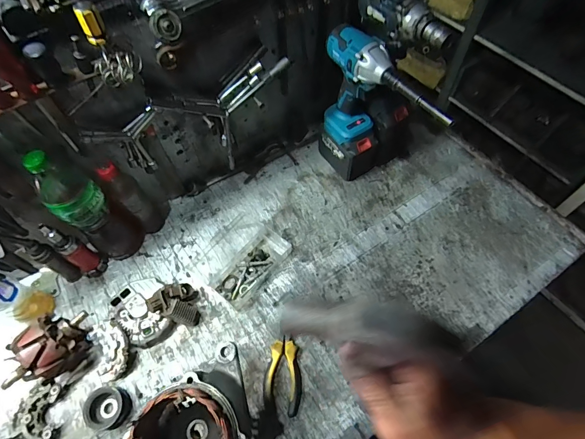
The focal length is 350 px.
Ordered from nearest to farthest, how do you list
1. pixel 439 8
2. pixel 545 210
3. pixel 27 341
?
pixel 27 341
pixel 545 210
pixel 439 8

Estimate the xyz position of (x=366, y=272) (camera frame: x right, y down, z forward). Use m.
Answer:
(0.140, 0.101, 0.663)

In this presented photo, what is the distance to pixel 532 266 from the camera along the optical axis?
0.659 meters

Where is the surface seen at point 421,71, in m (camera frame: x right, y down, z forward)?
(0.599, -0.689, 1.625)

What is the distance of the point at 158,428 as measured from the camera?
0.435 meters

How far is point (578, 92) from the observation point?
1209 millimetres

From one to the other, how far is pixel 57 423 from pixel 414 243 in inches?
27.02

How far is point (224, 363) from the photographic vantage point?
1.502 feet

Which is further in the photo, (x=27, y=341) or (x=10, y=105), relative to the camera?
(x=27, y=341)

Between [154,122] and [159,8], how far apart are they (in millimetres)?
203

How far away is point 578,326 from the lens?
54.77 inches

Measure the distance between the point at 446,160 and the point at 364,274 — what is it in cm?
34.3

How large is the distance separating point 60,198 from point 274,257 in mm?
369

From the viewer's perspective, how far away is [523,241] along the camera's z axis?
68.7cm

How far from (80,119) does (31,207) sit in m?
0.192

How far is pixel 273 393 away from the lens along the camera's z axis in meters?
0.565

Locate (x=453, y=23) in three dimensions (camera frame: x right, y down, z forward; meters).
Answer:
(0.628, -0.766, 1.363)

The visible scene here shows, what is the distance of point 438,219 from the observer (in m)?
0.713

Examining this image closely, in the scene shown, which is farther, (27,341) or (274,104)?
(274,104)

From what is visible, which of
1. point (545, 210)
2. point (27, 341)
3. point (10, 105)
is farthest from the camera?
point (545, 210)

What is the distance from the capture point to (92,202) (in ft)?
1.795

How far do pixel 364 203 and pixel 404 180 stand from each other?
4.32 inches
